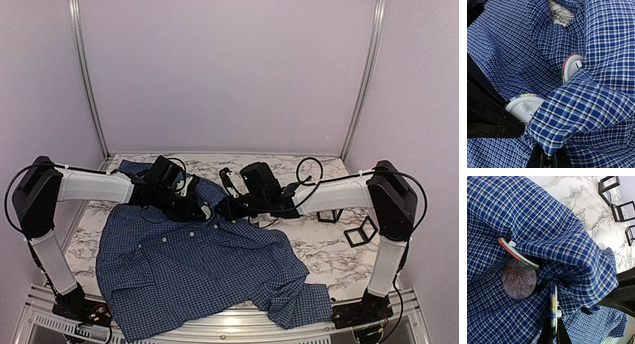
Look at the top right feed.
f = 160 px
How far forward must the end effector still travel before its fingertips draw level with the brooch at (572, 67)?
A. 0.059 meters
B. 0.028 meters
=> A
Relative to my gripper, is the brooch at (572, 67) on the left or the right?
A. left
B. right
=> B
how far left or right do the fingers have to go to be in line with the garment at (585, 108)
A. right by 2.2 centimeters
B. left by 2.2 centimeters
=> A
